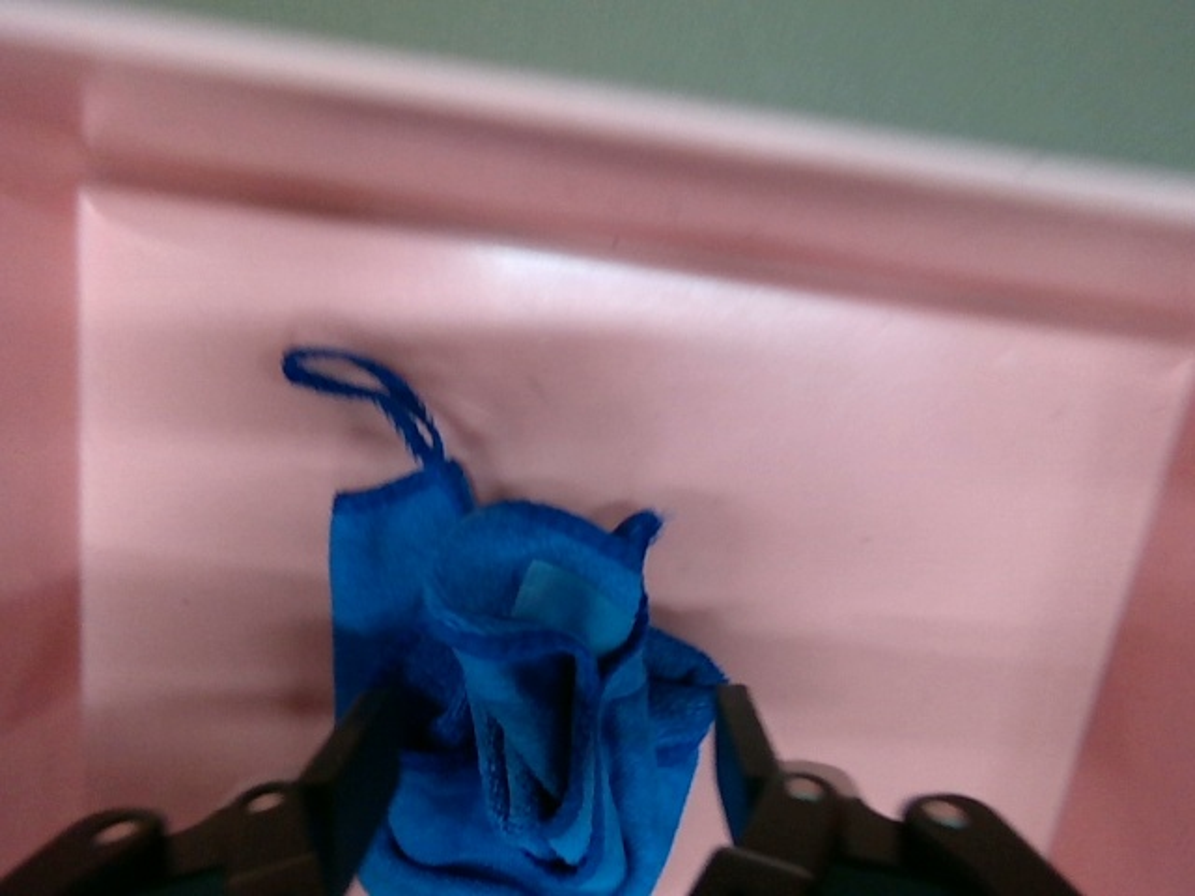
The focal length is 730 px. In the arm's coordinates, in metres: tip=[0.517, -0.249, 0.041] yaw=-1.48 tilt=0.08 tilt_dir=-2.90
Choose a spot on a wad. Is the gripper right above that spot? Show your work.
Wad: pixel (523, 616)
Spot straight below the gripper: (554, 713)
Error right in the picture ≈ -0.006 m
Error up in the picture ≈ 0.024 m
Picture right, in the arm's axes = (cos(yaw), sin(yaw)) = (cos(-1.48), sin(-1.48)) = (0.091, -0.996)
Picture up, in the arm's axes = (-sin(yaw), cos(yaw)) = (0.996, 0.091)
Move = error right × picture right + error up × picture up = -0.006 × (0.091, -0.996) + 0.024 × (0.996, 0.091) = (0.023, 0.008) m
Target = tip + move = (0.517, -0.249) + (0.023, 0.008) = (0.540, -0.241) m
Length of the move = √(0.023² + 0.008²) = 0.024 m
Lined up (within 0.02 m)? 0.024 ≥ 0.02, so no
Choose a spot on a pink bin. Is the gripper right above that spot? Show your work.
Pink bin: pixel (841, 486)
Spot straight below the gripper: (554, 713)
Error right in the picture ≈ 0.080 m
Error up in the picture ≈ 0.040 m
Picture right, in the arm's axes = (cos(yaw), sin(yaw)) = (cos(-1.48), sin(-1.48)) = (0.091, -0.996)
Picture up, in the arm's axes = (-sin(yaw), cos(yaw)) = (0.996, 0.091)
Move = error right × picture right + error up × picture up = 0.080 × (0.091, -0.996) + 0.040 × (0.996, 0.091) = (0.047, -0.076) m
Target = tip + move = (0.517, -0.249) + (0.047, -0.076) = (0.564, -0.325) m
Length of the move = √(0.047² + (-0.076)²) = 0.089 m
Lined up (within 0.02 m)? 0.089 ≥ 0.02, so no
